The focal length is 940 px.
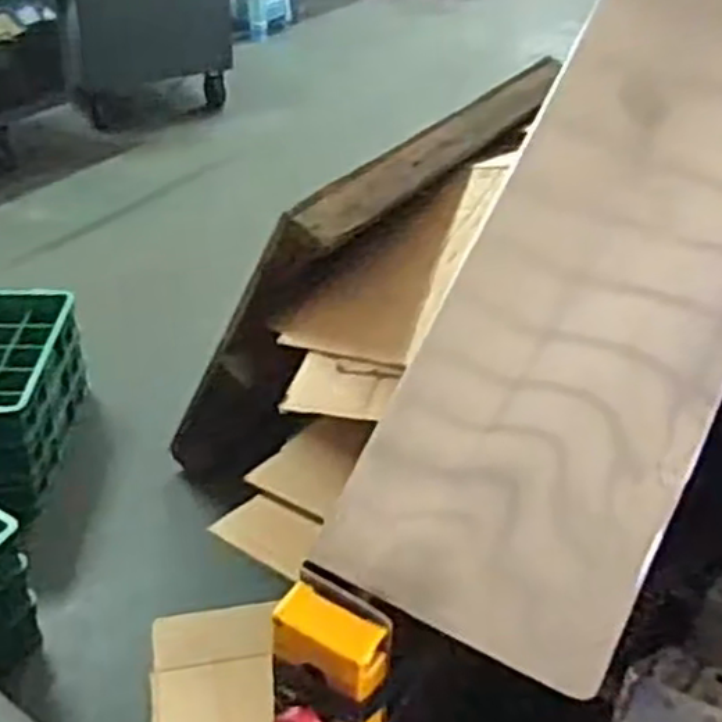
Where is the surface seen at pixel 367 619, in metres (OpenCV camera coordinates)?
(0.003, 0.166, 0.611)

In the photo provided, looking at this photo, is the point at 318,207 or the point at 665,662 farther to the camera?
the point at 318,207

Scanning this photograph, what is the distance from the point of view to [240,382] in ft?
6.147

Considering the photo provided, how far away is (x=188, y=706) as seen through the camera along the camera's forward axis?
157.3 centimetres

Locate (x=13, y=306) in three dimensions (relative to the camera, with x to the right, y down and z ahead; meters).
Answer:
(-0.845, -0.134, 2.235)

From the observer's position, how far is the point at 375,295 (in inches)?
67.39

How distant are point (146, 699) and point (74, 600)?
0.295 m

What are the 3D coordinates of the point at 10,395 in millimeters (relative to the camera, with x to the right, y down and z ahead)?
(-751, 72, 1977)

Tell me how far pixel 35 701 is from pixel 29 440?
52.9 centimetres

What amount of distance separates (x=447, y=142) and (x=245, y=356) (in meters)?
0.596

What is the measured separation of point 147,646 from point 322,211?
841mm

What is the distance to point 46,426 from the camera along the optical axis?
6.753 ft

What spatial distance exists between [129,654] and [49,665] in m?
0.151

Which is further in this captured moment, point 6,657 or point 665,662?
point 6,657

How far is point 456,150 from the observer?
1.852m

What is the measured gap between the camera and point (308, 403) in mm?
1606

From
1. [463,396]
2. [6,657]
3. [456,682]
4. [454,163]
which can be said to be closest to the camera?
[456,682]

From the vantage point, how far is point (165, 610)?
5.746 feet

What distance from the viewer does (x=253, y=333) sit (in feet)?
6.049

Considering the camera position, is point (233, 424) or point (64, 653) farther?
point (233, 424)

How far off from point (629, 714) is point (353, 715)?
19.6 cm

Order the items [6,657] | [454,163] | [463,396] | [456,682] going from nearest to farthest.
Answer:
[456,682], [6,657], [454,163], [463,396]

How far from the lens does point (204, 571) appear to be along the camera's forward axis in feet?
5.907
